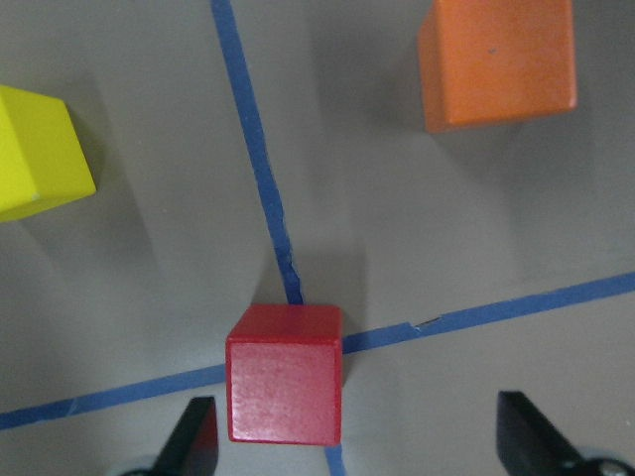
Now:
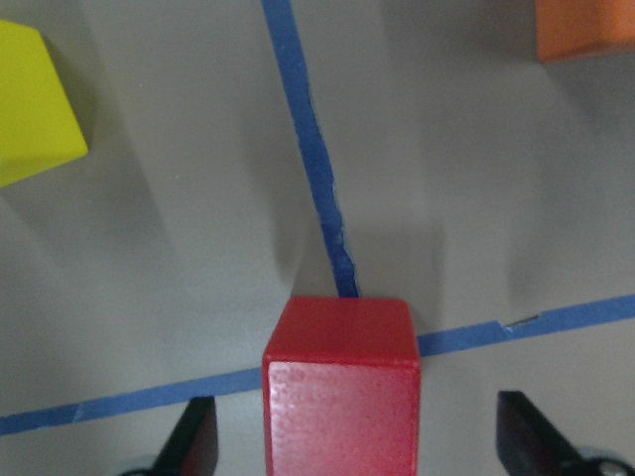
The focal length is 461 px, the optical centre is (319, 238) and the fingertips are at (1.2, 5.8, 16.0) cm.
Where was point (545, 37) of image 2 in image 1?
[427, 115]
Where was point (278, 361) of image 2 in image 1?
[237, 342]
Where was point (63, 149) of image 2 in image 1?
[76, 189]
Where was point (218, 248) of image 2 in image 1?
[195, 266]
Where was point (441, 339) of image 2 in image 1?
[367, 337]
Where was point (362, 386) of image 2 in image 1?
[298, 359]
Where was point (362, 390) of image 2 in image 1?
[299, 362]
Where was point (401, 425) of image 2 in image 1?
[328, 389]
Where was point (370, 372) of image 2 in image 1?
[304, 348]
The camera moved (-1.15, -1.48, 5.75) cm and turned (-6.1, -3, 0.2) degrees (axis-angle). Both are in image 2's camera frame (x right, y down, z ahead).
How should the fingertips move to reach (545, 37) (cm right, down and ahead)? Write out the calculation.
Match in image 1: (427, 115)
Lens distortion: small
Without the rotation = (427, 115) rotated by (6.1, 3, -0.2) degrees = (457, 58)
Disparity in x = 457 − 545 = -88 px
Pixels from centre = 457 − 319 = 138 px
Depth = (focal length × move right − pixels from centre × move ahead) / disparity = (461 × (-1.15) − 138 × 5.75) / (-88) = (-530.15 − 793.5) / (-88) = -1323.65 / (-88) = 15.0 cm
Right of the camera = (x − centre x) × depth / focal length = (545 − 319) × 15.0 / 461 = 7.4 cm
Down from the camera = (y − centre y) × depth / focal length = (37 − 238) × 15.0 / 461 = -6.5 cm
From the fingertips = (right, down, depth) − fingertips = (7.4, -6.5, 15.0) − (1.2, 5.8, 16.0) = (6.2, -12.3, -1.0) cm
Is that point where the fingertips would close? no
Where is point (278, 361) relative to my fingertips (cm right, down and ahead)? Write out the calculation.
Match in image 1: (237, 342)
Lens distortion: small
Without the rotation = (237, 342) rotated by (6.1, 3, -0.2) degrees = (263, 291)
Disparity in y = 291 − 361 = -70 px
Pixels from centre = 291 − 238 = 53 px
Depth = (focal length × move down − pixels from centre × move ahead) / disparity = (461 × (-1.48) − 53 × 5.75) / (-70) = (-682.28 − 304.75) / (-70) = -987.03 / (-70) = 14.1 cm
Right of the camera = (x − centre x) × depth / focal length = (278 − 319) × 14.1 / 461 = -1.3 cm
Down from the camera = (y − centre y) × depth / focal length = (361 − 238) × 14.1 / 461 = 3.8 cm
From the fingertips = (right, down, depth) − fingertips = (-1.3, 3.8, 14.1) − (1.2, 5.8, 16.0) = (-2.5, -2.0, -1.9) cm
Is that point where the fingertips would close? no
